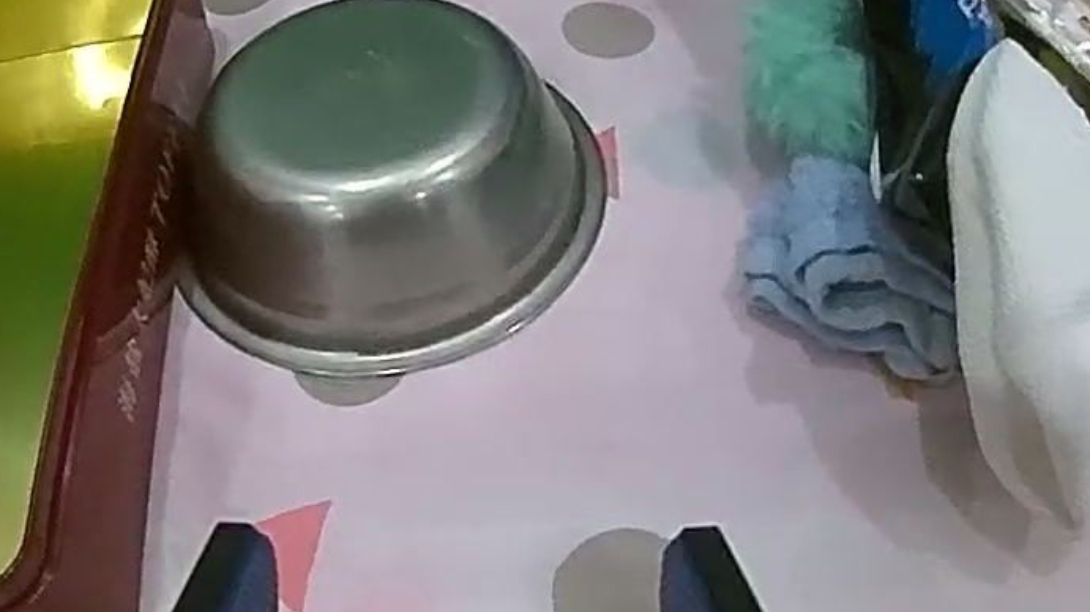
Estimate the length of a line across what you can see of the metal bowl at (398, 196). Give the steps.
True size ≈ 11.6 cm
Opposite edges: (193, 181), (605, 189)
Apparent size = √((605 - 193)² + (189 - 181)²) = 412 px
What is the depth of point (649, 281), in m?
0.259
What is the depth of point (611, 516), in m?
0.216
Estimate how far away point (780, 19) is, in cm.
26.7
